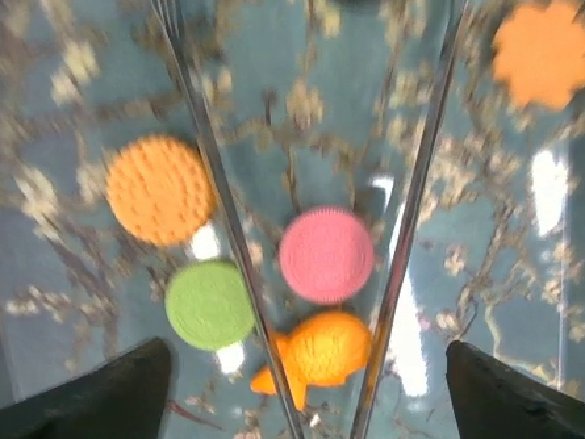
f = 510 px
If you slide a card upward over the picture from the bottom, which of the orange fish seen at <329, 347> or the round orange cookie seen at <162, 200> disappears later? -> the round orange cookie
Which side of the orange flower seen at <544, 40> would I tap, right or left as seen in the image, to move it farther from the round orange cookie? -> left
Would moving the orange flower seen at <544, 40> a bit to the left, as the camera sees it, bring it sideways closer to the round orange cookie? -> yes
